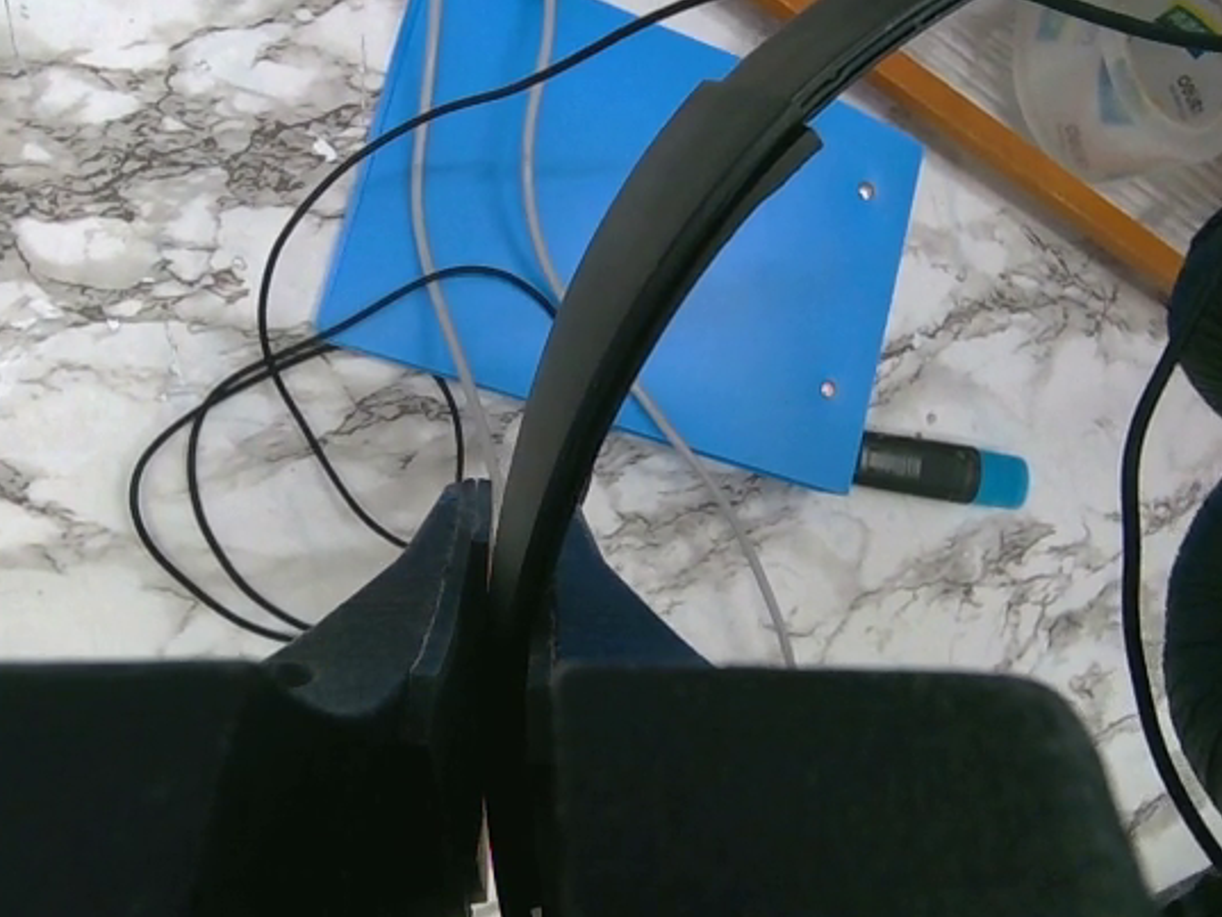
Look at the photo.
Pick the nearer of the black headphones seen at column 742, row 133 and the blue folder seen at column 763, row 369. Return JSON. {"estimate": "black headphones"}
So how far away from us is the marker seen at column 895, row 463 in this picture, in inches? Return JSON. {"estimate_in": 15.5}
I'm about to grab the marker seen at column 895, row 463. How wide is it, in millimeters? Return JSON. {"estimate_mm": 26}
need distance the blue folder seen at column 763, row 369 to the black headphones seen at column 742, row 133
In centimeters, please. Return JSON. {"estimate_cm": 29.1}
